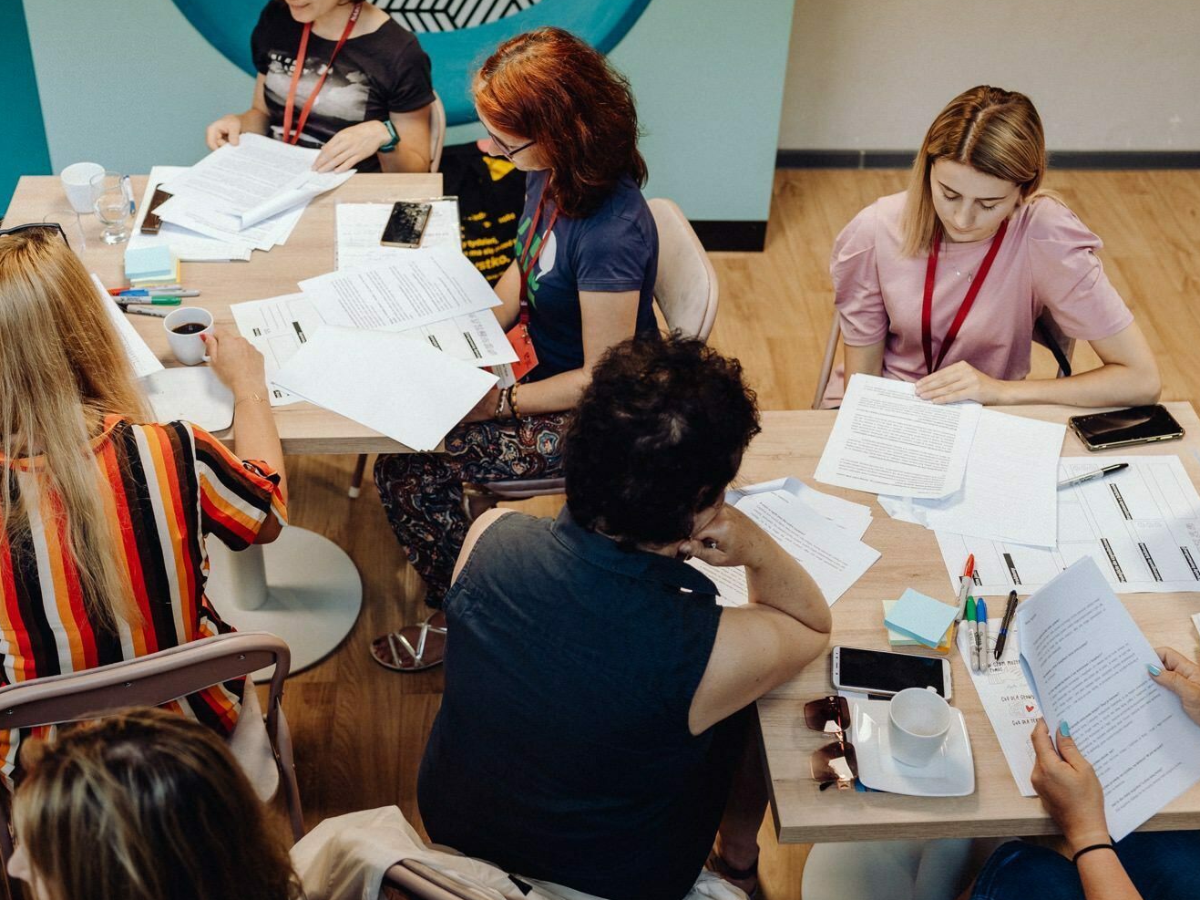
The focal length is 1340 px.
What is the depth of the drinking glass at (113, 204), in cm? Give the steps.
Opposite edges: (109, 173), (122, 242)
Actual size across the line of sight ≈ 14.8 cm
Size in pixels = √((122 − 109)² + (242 − 173)²) = 70 px
Depth = focal length × actual size ÷ size in pixels = 1340 × 14.8 ÷ 70 = 283.3 cm
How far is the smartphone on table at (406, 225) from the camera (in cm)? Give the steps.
Opposite edges: (414, 201), (398, 246)
Actual size across the line of sight ≈ 9.8 cm
Size in pixels = √((414 − 398)² + (246 − 201)²) = 48 px
Depth = focal length × actual size ÷ size in pixels = 1340 × 9.8 ÷ 48 = 273.6 cm
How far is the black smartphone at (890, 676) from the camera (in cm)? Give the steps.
Opposite edges: (830, 669), (951, 682)
Actual size across the line of sight ≈ 16.5 cm
Size in pixels = √((951 − 830)² + (682 − 669)²) = 122 px
Depth = focal length × actual size ÷ size in pixels = 1340 × 16.5 ÷ 122 = 181.2 cm
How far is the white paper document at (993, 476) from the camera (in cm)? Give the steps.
Opposite edges: (880, 498), (1056, 526)
Actual size across the line of sight ≈ 28.6 cm
Size in pixels = √((1056 − 880)² + (526 − 498)²) = 178 px
Depth = focal length × actual size ÷ size in pixels = 1340 × 28.6 ÷ 178 = 215.3 cm
